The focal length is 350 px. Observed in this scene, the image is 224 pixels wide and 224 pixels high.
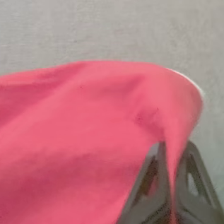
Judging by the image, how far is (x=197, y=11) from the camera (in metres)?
0.291

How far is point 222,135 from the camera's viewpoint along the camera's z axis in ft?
0.608

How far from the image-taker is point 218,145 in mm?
180

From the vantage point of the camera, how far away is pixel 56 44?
26.4 cm

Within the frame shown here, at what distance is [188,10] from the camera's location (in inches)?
11.51

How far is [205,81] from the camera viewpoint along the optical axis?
219 millimetres

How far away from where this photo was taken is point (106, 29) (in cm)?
27.6

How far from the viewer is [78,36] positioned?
270 millimetres
